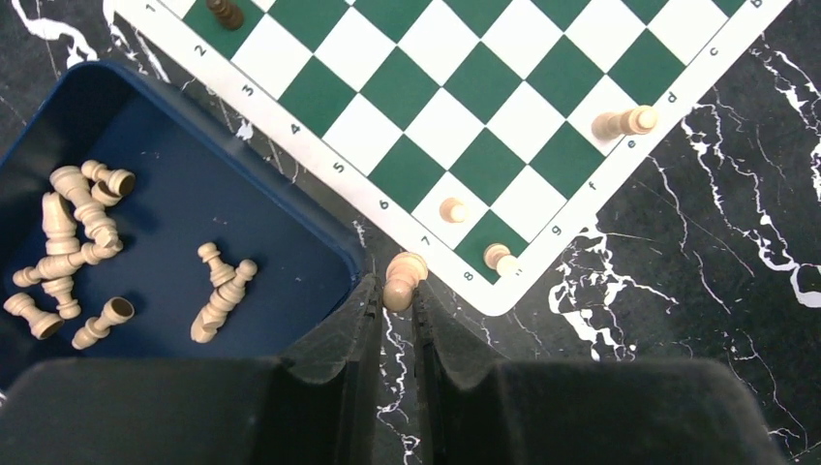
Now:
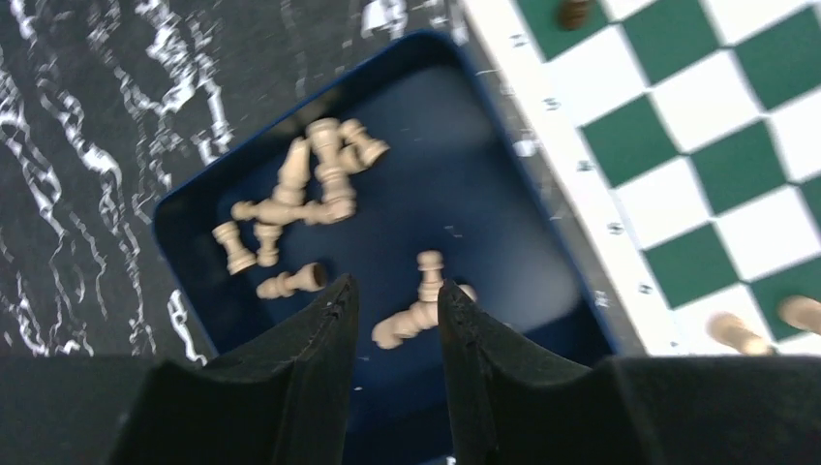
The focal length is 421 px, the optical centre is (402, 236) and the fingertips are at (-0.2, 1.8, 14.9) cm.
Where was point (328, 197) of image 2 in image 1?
[89, 232]
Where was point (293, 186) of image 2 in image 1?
[62, 236]
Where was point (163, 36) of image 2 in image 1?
out of view
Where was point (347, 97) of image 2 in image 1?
[67, 141]
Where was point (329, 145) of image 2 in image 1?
[75, 188]
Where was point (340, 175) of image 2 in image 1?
[94, 210]
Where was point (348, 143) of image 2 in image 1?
[94, 182]
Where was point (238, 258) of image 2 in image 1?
[39, 320]
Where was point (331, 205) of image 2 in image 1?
[95, 238]
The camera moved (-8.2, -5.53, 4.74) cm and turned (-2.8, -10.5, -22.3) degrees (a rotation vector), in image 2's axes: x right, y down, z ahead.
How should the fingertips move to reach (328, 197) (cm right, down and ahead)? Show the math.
In image 1: (89, 232)
Lens distortion: small
Without the rotation = (89, 232) rotated by (2.8, 10.5, 22.3) degrees = (217, 120)
Parallax in x = 217 - 328 = -111 px
Pixels from centre = 217 - 402 = -185 px
Depth = (focal length * move right - pixels from centre * move ahead) / parallax = (421 * (-8.2) - (-185) * 4.74) / (-111) = (-3452.2 - (-876.9)) / (-111) = -2575.3 / (-111) = 23.2 cm
Right of the camera = (x - centre x) * depth / focal length = (328 - 402) * 23.2 / 421 = -4.1 cm
Down from the camera = (y - centre y) * depth / focal length = (197 - 236) * 23.2 / 421 = -2.1 cm
Offset = (right, down, depth) - fingertips = (-4.1, -2.1, 23.2) - (-0.2, 1.8, 14.9) = (-3.9, -3.9, 8.3) cm
Would the fingertips close on that exact spot? no
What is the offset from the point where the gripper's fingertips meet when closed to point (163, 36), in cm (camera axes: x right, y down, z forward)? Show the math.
In image 1: out of view, so can't triangulate
Depth ~ 25.9 cm
Right of the camera ~ -15.0 cm
Down from the camera ~ -12.5 cm
Offset = (right, down, depth) - fingertips = (-15.0, -12.5, 25.9) - (-0.2, 1.8, 14.9) = (-14.8, -14.3, 11.0) cm
Would the fingertips close on that exact spot? no
